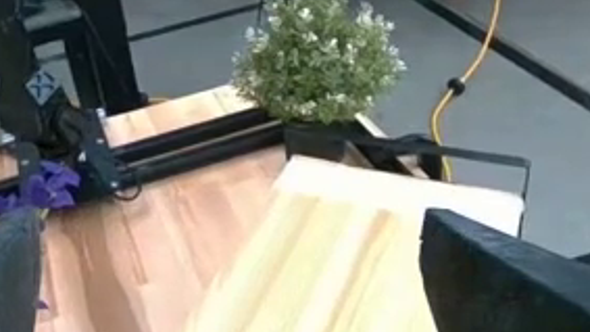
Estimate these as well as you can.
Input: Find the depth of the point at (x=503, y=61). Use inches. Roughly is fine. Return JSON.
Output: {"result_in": 106}
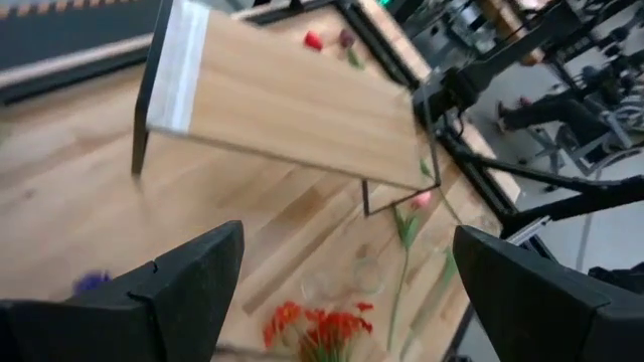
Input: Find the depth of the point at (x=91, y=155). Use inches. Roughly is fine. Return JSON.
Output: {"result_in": 17}
